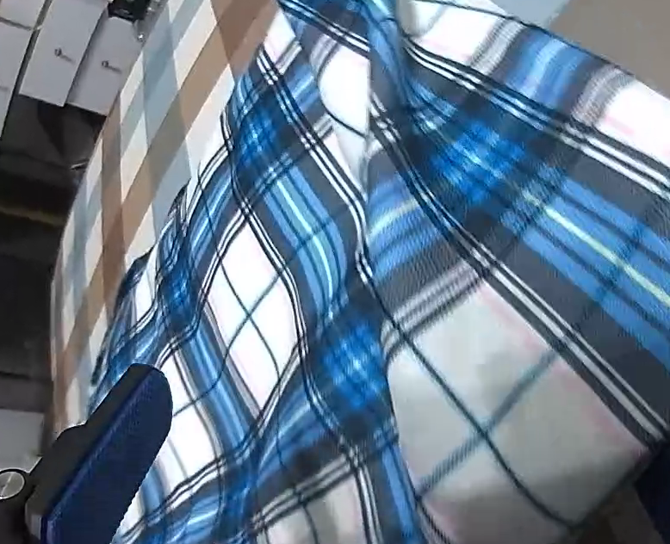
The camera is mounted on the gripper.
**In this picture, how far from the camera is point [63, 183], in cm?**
About 159.2 cm

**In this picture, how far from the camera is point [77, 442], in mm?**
About 84 mm

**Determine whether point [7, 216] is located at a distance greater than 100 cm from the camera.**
Yes

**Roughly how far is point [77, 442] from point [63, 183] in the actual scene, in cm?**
About 175.8 cm

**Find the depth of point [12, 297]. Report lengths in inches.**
About 68.9 in

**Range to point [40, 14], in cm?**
About 110.5 cm

